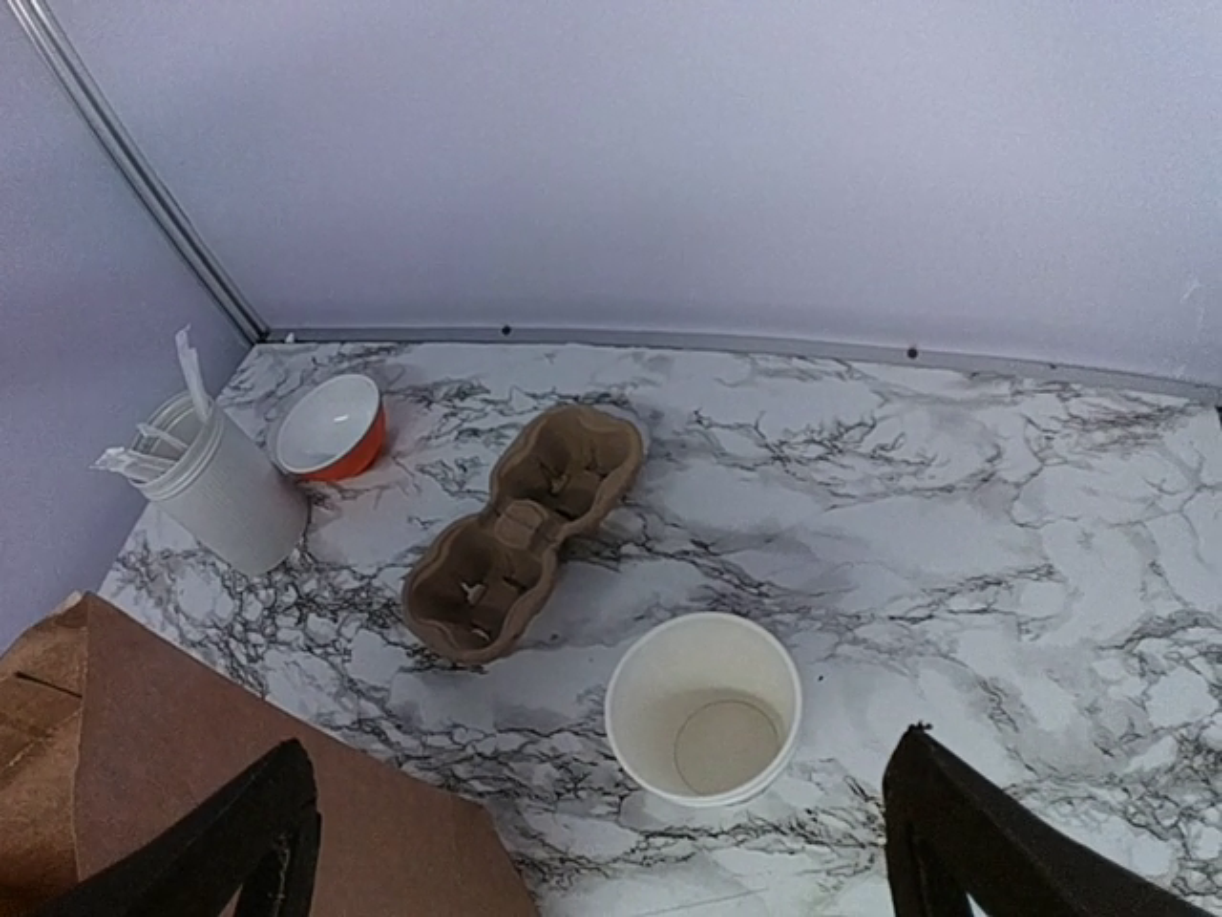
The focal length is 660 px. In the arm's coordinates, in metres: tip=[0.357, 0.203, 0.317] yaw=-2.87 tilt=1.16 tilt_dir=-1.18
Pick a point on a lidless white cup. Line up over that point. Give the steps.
Lidless white cup: at (707, 692)
Where the gripper would land: (741, 869)
Gap right in the picture ≈ -0.008 m
Gap up in the picture ≈ 0.101 m
Picture right, in the arm's axes = (cos(yaw), sin(yaw)) = (cos(-2.87), sin(-2.87)) = (-0.963, -0.268)
Picture up, in the arm's axes = (-sin(yaw), cos(yaw)) = (0.268, -0.963)
Move = gap right × picture right + gap up × picture up = -0.008 × (-0.963, -0.268) + 0.101 × (0.268, -0.963) = (0.035, -0.095) m
Target = tip + move = (0.357, 0.203) + (0.035, -0.095) = (0.392, 0.108) m
Length of the move = √(0.035² + (-0.095)²) = 0.101 m
Lined up already (within 0.02 m)? 0.101 ≥ 0.02, so no
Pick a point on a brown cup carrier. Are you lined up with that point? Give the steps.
Brown cup carrier: at (482, 581)
Where the gripper would land: (741, 869)
Gap right in the picture ≈ -0.171 m
Gap up in the picture ≈ 0.216 m
Picture right, in the arm's axes = (cos(yaw), sin(yaw)) = (cos(-2.87), sin(-2.87)) = (-0.963, -0.268)
Picture up, in the arm's axes = (-sin(yaw), cos(yaw)) = (0.268, -0.963)
Move = gap right × picture right + gap up × picture up = -0.171 × (-0.963, -0.268) + 0.216 × (0.268, -0.963) = (0.223, -0.162) m
Target = tip + move = (0.357, 0.203) + (0.223, -0.162) = (0.580, 0.041) m
Length of the move = √(0.223² + (-0.162)²) = 0.276 m
Lined up (within 0.02 m)? 0.276 ≥ 0.02, so no
